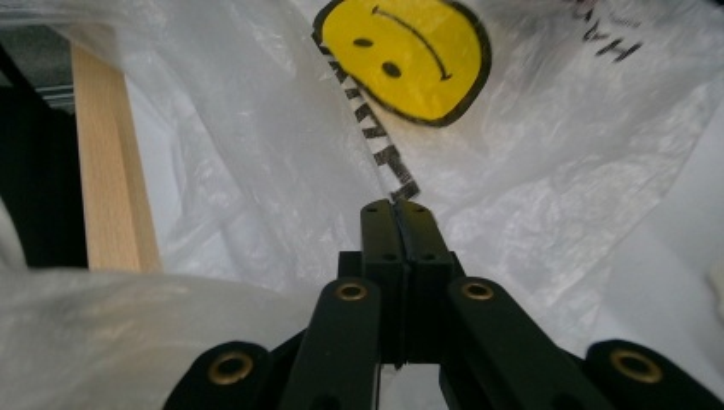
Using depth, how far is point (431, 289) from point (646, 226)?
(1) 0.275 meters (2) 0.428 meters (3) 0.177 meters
3
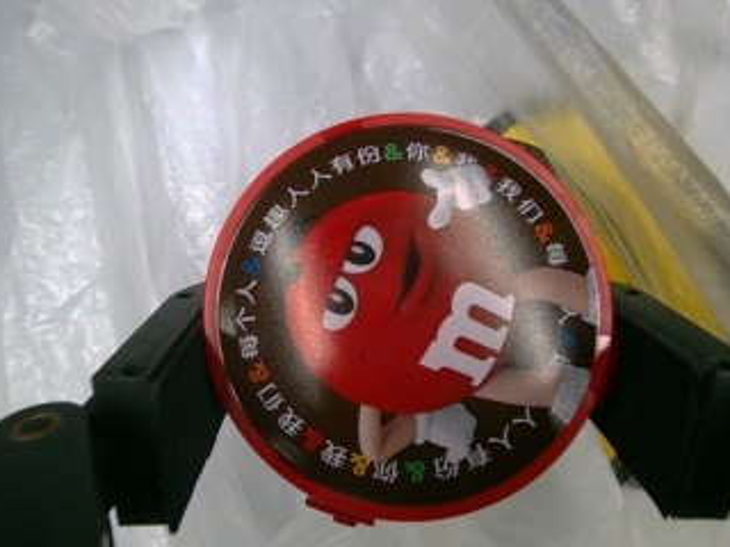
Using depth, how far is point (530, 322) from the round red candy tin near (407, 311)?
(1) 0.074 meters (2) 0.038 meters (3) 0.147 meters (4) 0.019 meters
4
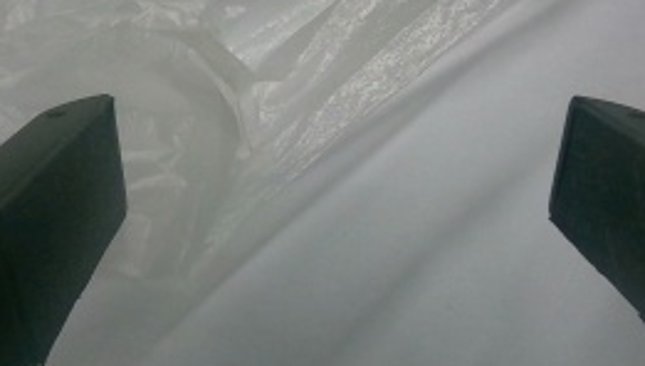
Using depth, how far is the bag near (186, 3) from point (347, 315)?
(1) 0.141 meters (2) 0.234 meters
1
